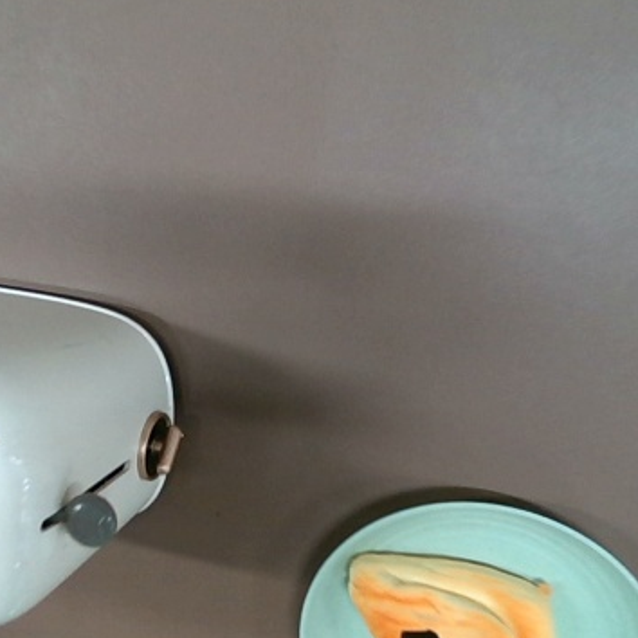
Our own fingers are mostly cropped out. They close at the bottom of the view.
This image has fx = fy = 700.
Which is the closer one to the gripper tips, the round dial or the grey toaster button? the grey toaster button
